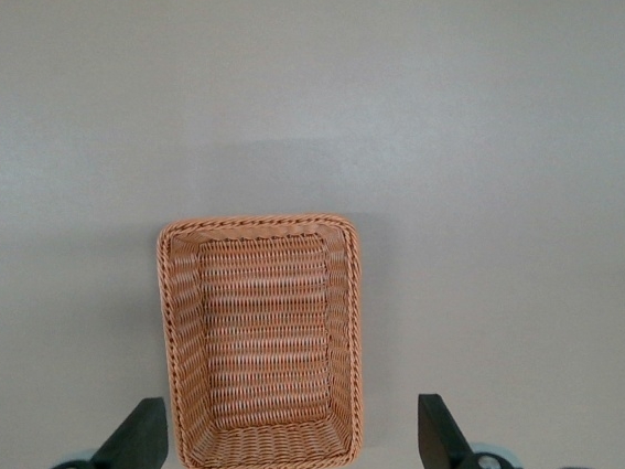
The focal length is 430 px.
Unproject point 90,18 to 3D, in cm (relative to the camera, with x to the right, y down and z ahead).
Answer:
(-27.0, -26.4, 53.0)

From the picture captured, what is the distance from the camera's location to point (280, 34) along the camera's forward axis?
53.8 cm

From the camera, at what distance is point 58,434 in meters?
0.592

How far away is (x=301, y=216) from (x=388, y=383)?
276 mm

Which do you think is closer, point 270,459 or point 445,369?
point 270,459

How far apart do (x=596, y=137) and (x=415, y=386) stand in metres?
0.422

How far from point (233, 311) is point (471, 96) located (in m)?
0.424

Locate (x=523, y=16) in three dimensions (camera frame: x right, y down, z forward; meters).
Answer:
(0.268, -0.278, 0.542)

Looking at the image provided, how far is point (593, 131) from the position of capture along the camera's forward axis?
56.3 cm

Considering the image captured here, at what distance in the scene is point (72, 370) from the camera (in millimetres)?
583

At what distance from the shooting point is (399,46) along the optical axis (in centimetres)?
54.3

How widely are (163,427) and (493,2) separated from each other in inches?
23.70

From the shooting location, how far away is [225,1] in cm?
53.1

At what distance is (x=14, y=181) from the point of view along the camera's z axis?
0.551 metres

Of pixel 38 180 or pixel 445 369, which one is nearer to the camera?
pixel 38 180

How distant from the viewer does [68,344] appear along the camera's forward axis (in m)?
0.578

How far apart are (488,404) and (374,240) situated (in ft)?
0.984

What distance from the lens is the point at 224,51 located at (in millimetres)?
539

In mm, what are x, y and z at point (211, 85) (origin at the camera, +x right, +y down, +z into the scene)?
(-127, -187, 543)

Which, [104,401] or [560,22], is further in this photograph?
[104,401]

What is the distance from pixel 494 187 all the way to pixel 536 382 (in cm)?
29.4
